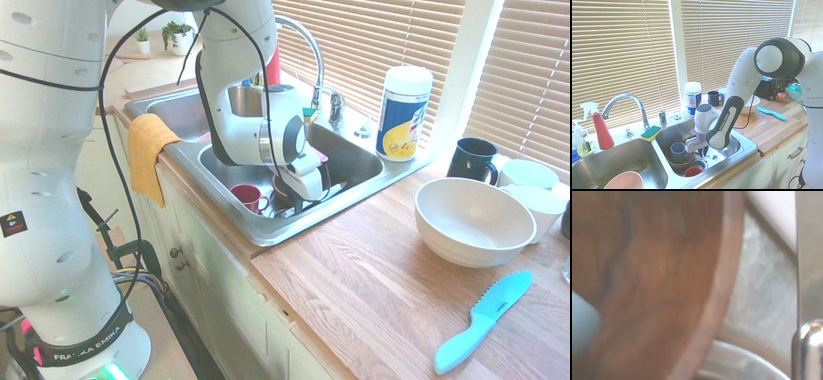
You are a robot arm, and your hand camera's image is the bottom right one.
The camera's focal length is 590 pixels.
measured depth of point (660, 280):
7.6 in
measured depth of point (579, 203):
8.2 in
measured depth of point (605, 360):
7.5 in
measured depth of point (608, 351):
7.6 in
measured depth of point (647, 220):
8.0 in
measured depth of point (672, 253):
7.6 in
